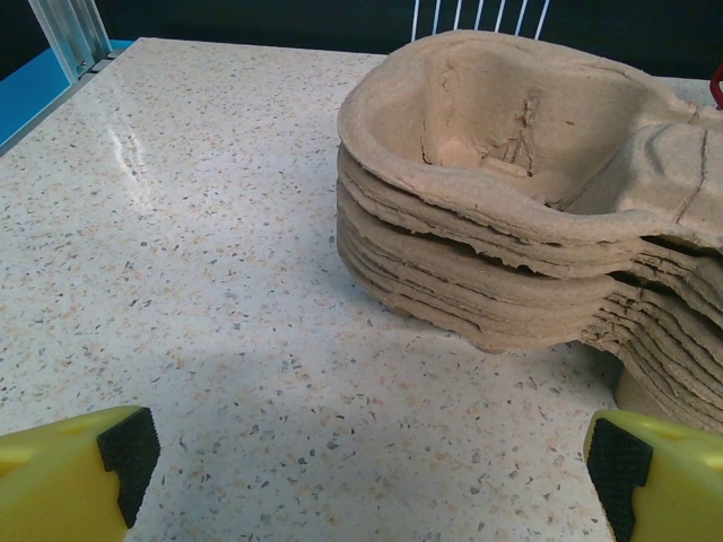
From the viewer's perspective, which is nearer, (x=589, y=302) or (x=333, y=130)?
(x=589, y=302)

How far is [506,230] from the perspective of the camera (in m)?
0.116

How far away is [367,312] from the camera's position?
206 millimetres

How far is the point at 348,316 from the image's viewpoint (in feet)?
0.669

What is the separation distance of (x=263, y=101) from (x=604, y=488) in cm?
33.0

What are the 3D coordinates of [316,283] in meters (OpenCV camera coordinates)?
(-0.022, 0.007, 0.216)

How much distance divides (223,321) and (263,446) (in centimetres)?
6.2

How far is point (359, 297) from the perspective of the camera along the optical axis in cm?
21.2

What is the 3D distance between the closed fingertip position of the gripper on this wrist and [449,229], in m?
0.060

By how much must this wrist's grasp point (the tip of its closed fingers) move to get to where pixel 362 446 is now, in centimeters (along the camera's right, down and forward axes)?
(-0.1, 3.2, 7.1)

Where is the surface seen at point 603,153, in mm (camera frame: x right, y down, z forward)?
(97, -47, 174)

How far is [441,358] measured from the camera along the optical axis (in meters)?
0.190

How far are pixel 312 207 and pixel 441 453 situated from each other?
5.94 inches

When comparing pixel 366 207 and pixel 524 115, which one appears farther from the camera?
pixel 524 115

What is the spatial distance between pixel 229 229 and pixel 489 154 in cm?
14.0

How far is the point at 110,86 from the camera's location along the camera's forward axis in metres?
0.348

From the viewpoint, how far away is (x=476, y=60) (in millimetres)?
182

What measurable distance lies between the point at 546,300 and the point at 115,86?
36.8 centimetres

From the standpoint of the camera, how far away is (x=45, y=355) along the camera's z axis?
0.186 metres

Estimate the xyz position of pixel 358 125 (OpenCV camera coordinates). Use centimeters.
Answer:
(-0.1, -4.5, 13.7)

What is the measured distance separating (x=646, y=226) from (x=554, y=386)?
0.298ft

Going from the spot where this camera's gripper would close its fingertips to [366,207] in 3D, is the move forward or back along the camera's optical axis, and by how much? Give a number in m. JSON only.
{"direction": "forward", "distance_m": 0.043}

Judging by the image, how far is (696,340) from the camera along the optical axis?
0.121 m

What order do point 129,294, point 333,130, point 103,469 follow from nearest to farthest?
point 103,469 → point 129,294 → point 333,130

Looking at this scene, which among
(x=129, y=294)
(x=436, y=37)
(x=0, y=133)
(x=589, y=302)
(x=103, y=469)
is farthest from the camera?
(x=0, y=133)

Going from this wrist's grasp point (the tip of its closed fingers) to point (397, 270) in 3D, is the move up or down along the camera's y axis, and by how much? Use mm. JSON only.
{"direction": "up", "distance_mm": 34}

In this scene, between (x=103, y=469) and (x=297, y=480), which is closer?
(x=103, y=469)
